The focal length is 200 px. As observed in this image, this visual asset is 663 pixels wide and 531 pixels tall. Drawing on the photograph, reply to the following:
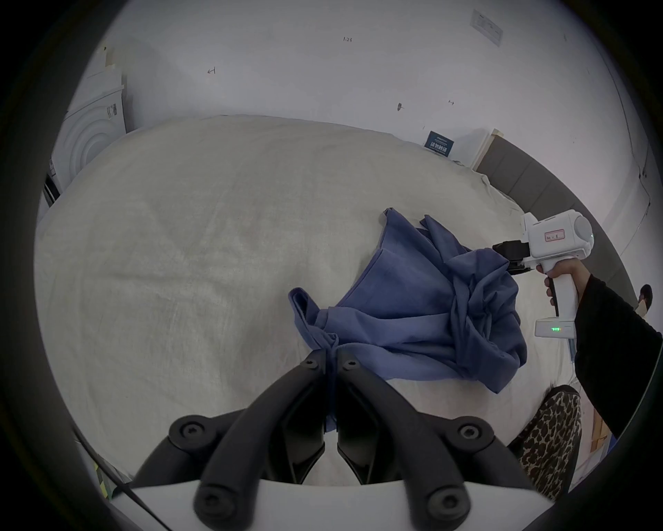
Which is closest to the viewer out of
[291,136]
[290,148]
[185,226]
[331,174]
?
[185,226]

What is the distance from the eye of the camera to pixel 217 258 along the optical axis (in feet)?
0.688

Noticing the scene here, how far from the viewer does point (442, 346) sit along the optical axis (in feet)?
0.634

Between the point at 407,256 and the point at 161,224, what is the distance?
372mm

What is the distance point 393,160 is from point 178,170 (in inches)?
23.20

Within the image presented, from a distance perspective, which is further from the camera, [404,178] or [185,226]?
[404,178]

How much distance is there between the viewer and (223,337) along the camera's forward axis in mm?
161

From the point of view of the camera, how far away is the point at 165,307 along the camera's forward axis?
15.8cm

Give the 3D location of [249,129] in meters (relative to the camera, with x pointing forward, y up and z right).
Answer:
(0.522, 0.467, -0.281)

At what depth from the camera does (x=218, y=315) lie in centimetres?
17.2

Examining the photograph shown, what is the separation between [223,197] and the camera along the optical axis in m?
0.274

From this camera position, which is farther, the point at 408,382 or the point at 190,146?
the point at 190,146

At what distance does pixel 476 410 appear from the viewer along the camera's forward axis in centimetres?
15.8

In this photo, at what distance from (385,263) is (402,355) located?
0.109 meters

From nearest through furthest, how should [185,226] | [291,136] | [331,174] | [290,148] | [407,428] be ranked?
[407,428] < [185,226] < [331,174] < [290,148] < [291,136]

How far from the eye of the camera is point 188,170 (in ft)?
1.002

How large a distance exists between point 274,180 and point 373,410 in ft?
1.180

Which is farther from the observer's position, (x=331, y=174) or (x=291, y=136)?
(x=291, y=136)

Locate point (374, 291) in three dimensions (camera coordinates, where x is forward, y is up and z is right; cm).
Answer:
(21.8, -2.9, 4.8)

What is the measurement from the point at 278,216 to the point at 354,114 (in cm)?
89.3

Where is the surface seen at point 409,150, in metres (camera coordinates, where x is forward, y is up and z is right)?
(0.707, 0.500, 0.331)

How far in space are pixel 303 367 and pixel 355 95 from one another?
1.094m

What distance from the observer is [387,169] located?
18.78 inches
